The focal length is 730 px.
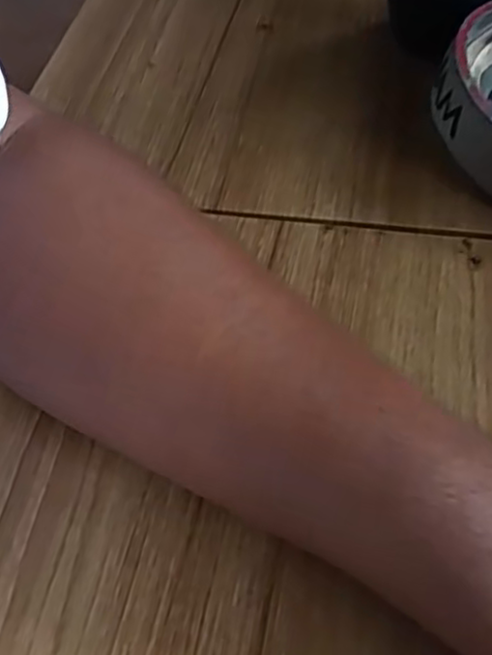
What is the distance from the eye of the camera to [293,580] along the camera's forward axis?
0.794 feet

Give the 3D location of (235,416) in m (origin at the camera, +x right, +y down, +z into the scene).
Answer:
(-0.003, 0.024, 0.208)

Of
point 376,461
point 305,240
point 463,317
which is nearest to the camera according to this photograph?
point 376,461

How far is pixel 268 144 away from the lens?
1.191 feet

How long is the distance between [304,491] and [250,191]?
0.574 feet

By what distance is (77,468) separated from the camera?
267 millimetres

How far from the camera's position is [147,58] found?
0.418m

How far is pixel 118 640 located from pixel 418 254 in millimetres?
186

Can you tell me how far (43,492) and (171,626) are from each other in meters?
0.065

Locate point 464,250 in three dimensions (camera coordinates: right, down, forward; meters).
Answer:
(0.094, -0.034, 0.313)

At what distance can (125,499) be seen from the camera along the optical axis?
0.261 m

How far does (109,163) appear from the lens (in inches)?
10.05

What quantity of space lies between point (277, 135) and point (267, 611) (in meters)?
0.228

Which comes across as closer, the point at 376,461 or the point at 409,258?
the point at 376,461

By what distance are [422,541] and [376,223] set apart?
0.170m

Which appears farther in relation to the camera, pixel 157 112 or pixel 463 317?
pixel 157 112

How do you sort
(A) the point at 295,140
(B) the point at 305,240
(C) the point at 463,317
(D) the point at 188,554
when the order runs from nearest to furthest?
1. (D) the point at 188,554
2. (C) the point at 463,317
3. (B) the point at 305,240
4. (A) the point at 295,140

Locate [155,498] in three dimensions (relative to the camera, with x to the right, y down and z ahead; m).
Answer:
(-0.031, 0.058, 0.261)

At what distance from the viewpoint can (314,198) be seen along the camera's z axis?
1.106ft

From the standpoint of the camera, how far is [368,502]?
0.195 m

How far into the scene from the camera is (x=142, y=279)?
22.5 cm

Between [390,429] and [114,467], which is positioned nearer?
[390,429]
